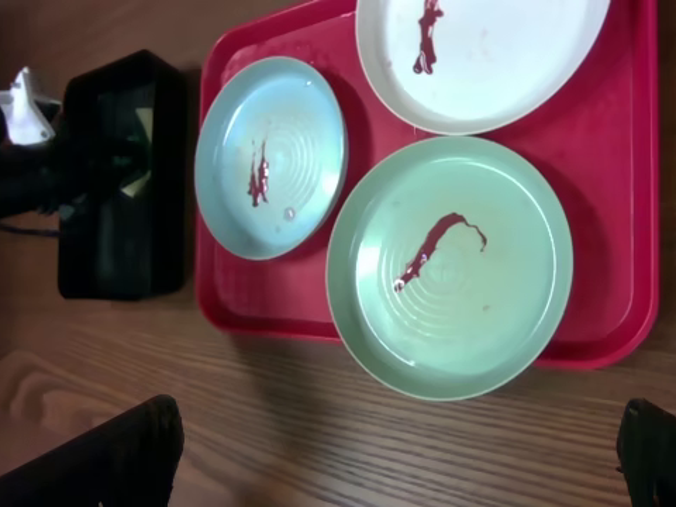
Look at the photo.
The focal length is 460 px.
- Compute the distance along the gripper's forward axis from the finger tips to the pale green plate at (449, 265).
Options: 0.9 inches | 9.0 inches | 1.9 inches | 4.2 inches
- 9.0 inches
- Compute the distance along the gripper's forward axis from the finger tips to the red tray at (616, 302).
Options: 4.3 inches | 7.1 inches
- 7.1 inches
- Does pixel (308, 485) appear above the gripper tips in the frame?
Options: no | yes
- no
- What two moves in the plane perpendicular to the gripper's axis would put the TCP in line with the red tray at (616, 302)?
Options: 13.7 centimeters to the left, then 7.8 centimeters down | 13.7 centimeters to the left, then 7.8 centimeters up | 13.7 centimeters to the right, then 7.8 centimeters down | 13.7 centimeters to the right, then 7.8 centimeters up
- 13.7 centimeters to the right, then 7.8 centimeters down
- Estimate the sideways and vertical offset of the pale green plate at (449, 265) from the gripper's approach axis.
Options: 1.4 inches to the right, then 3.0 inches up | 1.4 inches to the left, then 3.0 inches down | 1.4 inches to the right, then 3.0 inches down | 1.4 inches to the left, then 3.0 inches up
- 1.4 inches to the right, then 3.0 inches down
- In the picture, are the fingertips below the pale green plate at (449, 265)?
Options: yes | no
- yes
